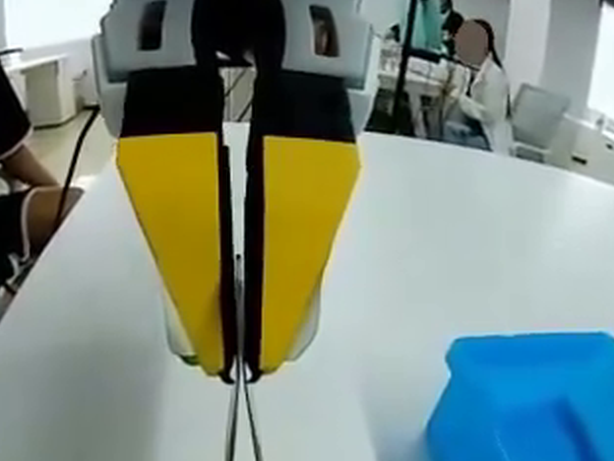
Operator: Depth reading at the blue container located at (512,412), in centimeters?
Robot: 18.9 centimetres.
Operator: Depth reading at pixel (134,231), in centimeters?
Robot: 31.8 centimetres.
Operator: Depth reading at pixel (518,280), in centimeters?
Robot: 32.8 centimetres.
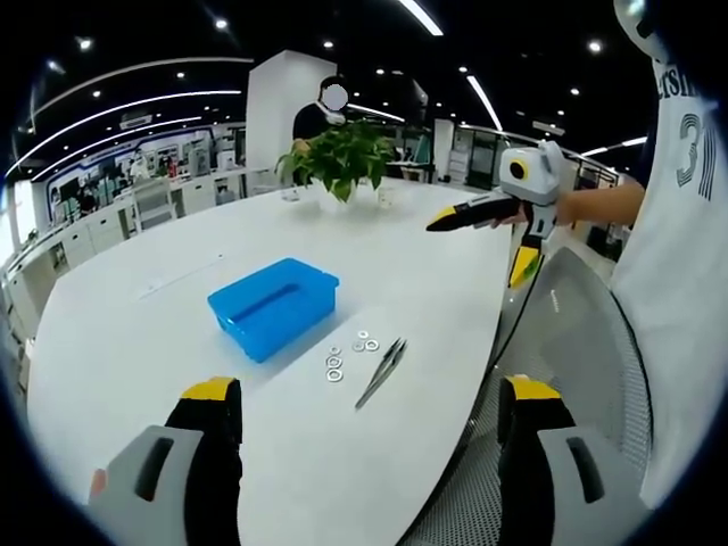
Operator: Depth reading at pixel (482,125), in centimeters?
Robot: 444.2 centimetres.
Operator: Depth reading at the container located at (273,304), in centimeters?
Robot: 36.8 centimetres.
Operator: Depth reading at pixel (261,159), in centimeters?
Robot: 305.3 centimetres.
